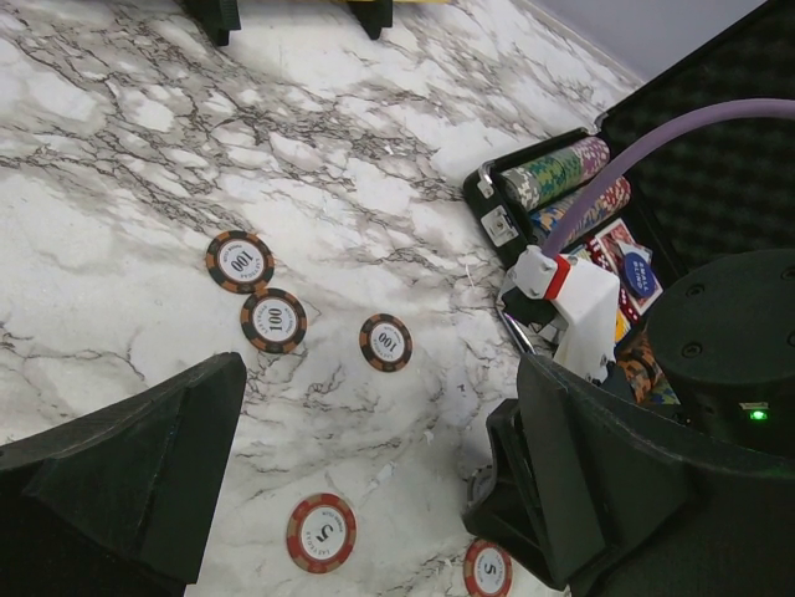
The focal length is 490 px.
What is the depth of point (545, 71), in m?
0.588
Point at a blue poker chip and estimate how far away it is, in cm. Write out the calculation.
Location: (639, 274)
Opposite edges: (628, 254), (649, 297)
Apparent size = sqrt((649 - 628)**2 + (297 - 254)**2) = 48 px
Real size ~ 4.6 cm
Depth = focal length * real size / apparent size = 490 * 4.6 / 48 = 47.0 cm
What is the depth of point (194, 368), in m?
0.126
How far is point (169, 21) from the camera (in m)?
0.317
